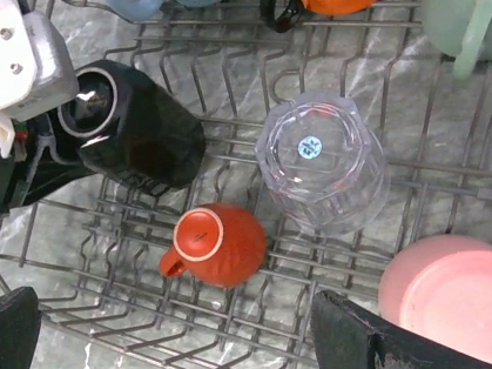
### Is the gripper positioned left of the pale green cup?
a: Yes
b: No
a

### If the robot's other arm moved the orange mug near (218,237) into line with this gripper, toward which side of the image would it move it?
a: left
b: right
a

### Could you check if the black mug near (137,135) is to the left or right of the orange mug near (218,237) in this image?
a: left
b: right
a

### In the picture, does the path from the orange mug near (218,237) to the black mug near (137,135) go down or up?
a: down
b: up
b

